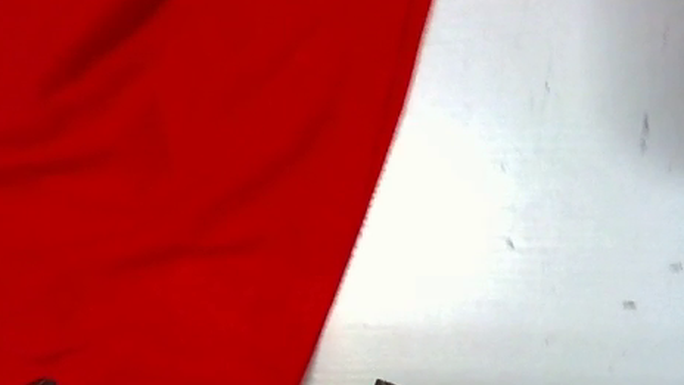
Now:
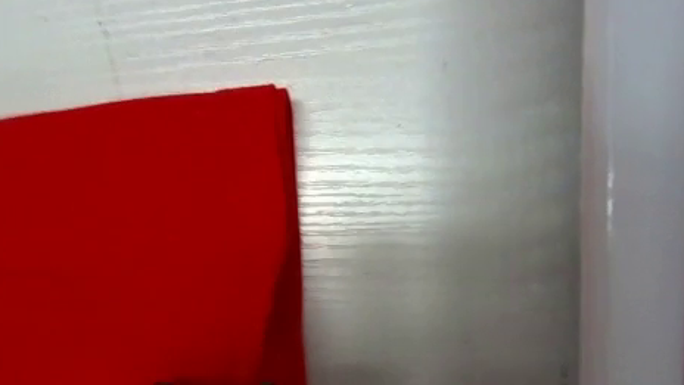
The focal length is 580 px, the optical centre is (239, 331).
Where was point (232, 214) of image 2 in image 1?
out of view
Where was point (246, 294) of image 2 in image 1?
out of view
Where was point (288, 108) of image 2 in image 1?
out of view
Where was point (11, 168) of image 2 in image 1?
out of view
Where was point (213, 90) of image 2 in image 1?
out of view
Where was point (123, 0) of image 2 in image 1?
out of view
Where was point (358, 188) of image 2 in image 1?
out of view
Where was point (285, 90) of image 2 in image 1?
out of view
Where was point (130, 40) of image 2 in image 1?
out of view
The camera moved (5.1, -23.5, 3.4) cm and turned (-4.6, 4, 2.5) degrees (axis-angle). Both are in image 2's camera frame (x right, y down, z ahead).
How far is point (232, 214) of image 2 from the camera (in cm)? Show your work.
In image 1: out of view, so can't triangulate
Depth: about 19.0 cm
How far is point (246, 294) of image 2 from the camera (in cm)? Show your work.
In image 1: out of view, so can't triangulate
Depth: about 19.3 cm
